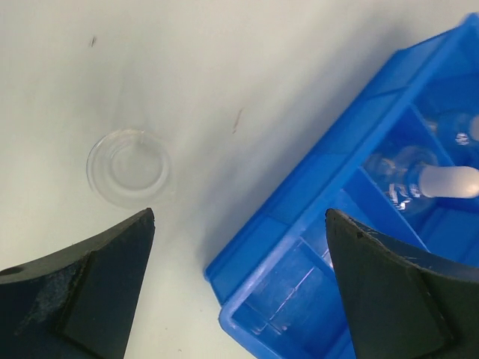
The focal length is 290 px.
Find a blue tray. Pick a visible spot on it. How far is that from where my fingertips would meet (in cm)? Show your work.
Where the fingertips would meet: at (238, 216), depth ~ 14.9 cm
Blue tray: at (272, 293), depth ~ 30.9 cm
Ahead = object depth - fingertip depth = 30.9 - 14.9 = 16.0 cm
Right of the fingertips ~ 3.4 cm
Down from the fingertips ~ 10.1 cm
Straight-line distance = sqrt(ahead**2 + right**2 + down**2) = sqrt(16.0**2 + 3.4**2 + 10.1**2) = 19.2 cm
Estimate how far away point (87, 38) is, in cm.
23.8
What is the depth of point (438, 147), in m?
0.29
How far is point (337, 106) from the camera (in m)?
0.32
